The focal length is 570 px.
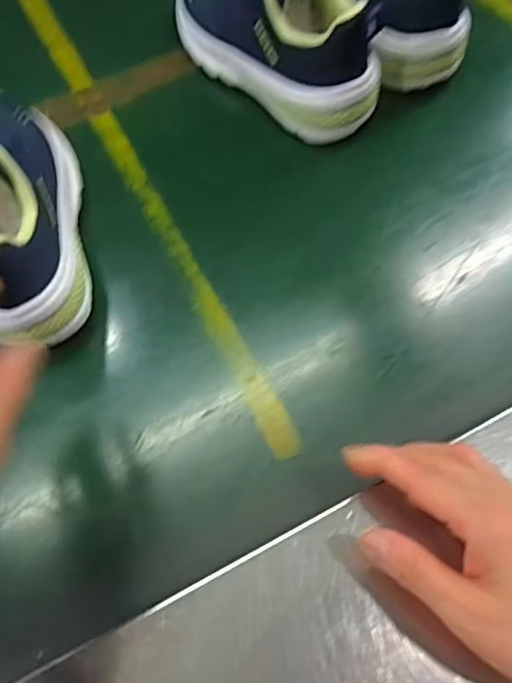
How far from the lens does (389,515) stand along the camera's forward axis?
1.002ft

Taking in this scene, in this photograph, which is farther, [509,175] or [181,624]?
[509,175]

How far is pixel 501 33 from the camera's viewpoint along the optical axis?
0.484 m

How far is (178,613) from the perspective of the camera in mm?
286

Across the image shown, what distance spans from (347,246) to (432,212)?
67 millimetres

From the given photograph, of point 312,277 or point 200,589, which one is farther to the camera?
point 312,277

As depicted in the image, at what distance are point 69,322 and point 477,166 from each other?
315 millimetres

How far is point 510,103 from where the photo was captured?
0.448 metres

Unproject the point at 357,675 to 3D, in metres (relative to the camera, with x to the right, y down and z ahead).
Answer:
(0.050, 0.166, 0.277)

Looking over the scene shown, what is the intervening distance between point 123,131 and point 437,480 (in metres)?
0.361

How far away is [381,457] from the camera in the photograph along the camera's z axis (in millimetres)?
282

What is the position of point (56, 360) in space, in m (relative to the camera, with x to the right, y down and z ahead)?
(-0.135, 0.013, 0.382)

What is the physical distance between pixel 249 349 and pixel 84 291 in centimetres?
11.8

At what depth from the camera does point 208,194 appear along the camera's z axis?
438 mm

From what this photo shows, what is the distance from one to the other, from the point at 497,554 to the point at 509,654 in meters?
0.041

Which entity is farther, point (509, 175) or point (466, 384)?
point (509, 175)

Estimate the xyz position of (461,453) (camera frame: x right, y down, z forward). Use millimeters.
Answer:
(105, 57, 294)

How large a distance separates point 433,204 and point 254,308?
0.155 meters

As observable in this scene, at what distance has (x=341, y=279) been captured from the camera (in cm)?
40.4

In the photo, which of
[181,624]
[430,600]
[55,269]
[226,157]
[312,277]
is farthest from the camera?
[226,157]

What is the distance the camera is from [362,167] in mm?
442

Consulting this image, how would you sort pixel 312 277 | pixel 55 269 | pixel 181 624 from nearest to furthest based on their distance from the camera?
pixel 181 624 → pixel 55 269 → pixel 312 277

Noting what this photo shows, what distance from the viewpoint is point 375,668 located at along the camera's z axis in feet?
0.907
